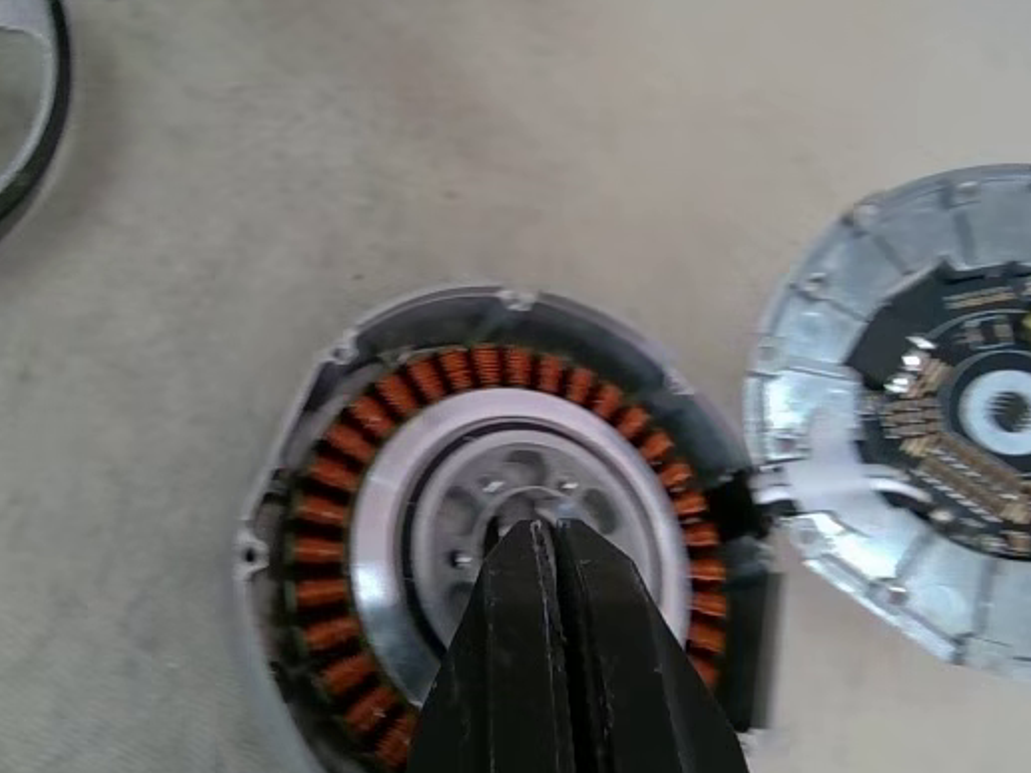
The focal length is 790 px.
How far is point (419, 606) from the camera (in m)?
0.11
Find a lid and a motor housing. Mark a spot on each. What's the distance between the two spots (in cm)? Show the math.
Lid: at (968, 495), depth ≈ 13.7 cm
Motor housing: at (455, 491), depth ≈ 12.1 cm
Gap across the image ≈ 8.9 cm
Depth gap = 13.7 − 12.1 = 1.6 cm
Distance = √(gap across the image² + depth gap²) = √(8.9² + 1.6²) = 9.0 cm
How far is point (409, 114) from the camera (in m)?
0.18
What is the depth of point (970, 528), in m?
0.14
